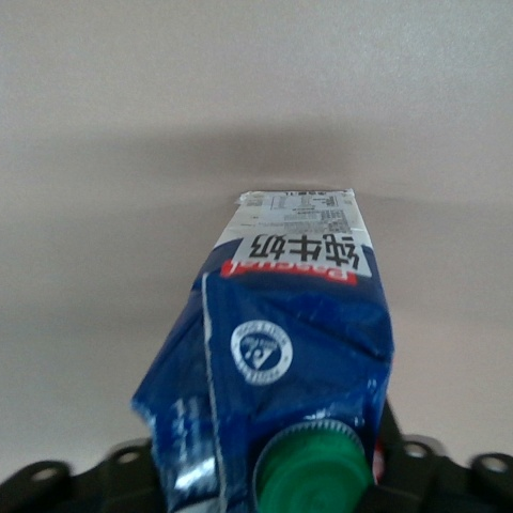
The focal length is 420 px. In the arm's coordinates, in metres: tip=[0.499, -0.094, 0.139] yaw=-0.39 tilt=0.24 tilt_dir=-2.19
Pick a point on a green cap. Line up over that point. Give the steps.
Green cap: pixel (312, 470)
Where the gripper would land: (303, 275)
Gap right in the picture ≈ 0.014 m
Gap up in the picture ≈ 0.036 m (measured in the arm's xy plane; from this camera angle, the point appears below the landing spot)
Picture right, in the arm's axes = (cos(yaw), sin(yaw)) = (cos(-0.39), sin(-0.39)) = (0.925, -0.380)
Picture up, in the arm's axes = (-sin(yaw), cos(yaw)) = (0.380, 0.925)
Move = gap right * picture right + gap up * picture up = 0.014 * (0.925, -0.380) + 0.036 * (0.380, 0.925) = (0.027, 0.028) m
Goal = tip + move = (0.499, -0.094) + (0.027, 0.028) = (0.526, -0.066) m
Distance to move = sqrt(0.027^2 + 0.028^2) = 0.039 m
Lined up before moving (within 0.02 m)? 0.039 >= 0.02, so no
